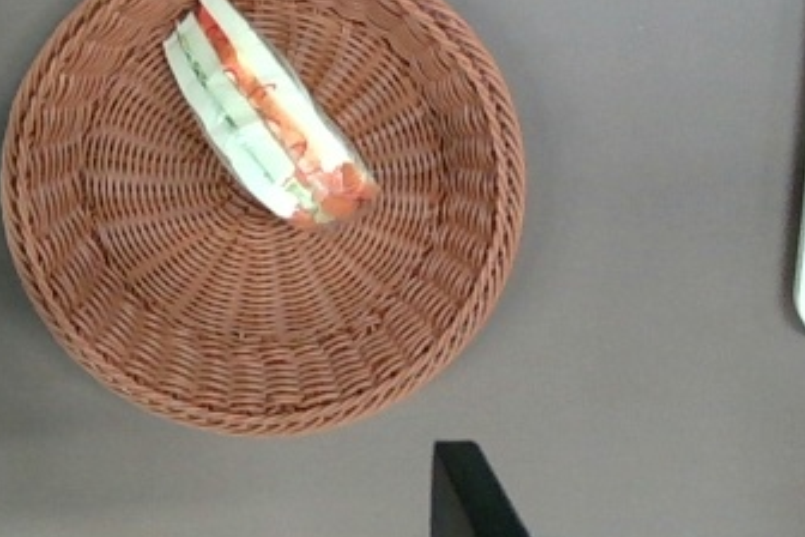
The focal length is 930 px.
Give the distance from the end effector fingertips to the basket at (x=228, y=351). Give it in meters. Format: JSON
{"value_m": 0.432}
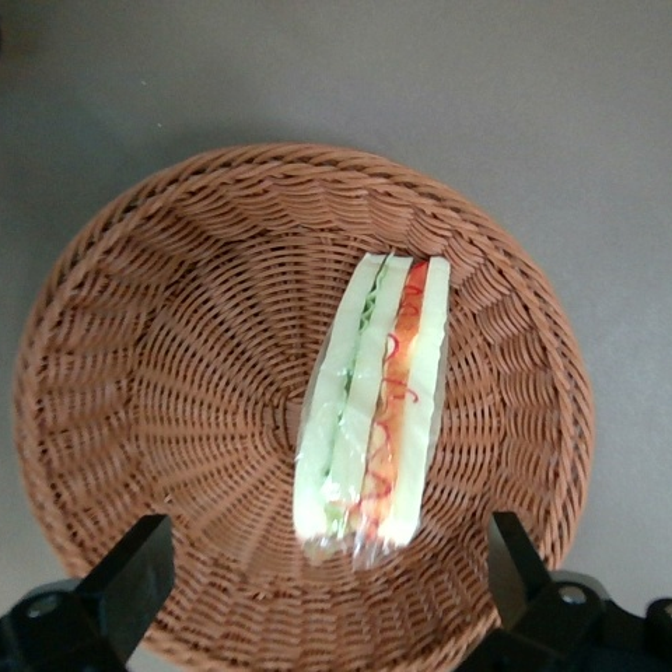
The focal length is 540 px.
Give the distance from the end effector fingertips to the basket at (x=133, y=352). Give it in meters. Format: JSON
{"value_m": 0.208}
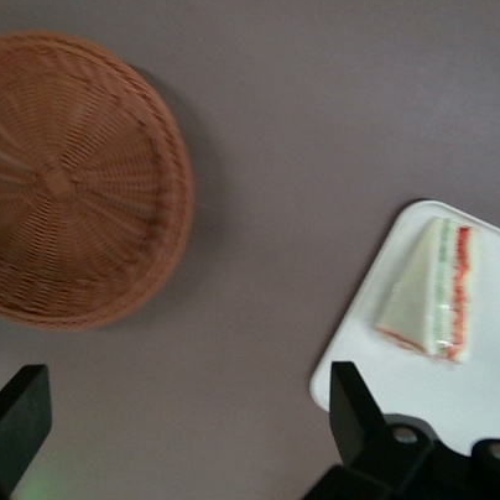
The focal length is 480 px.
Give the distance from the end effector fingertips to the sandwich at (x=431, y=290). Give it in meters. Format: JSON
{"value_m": 0.402}
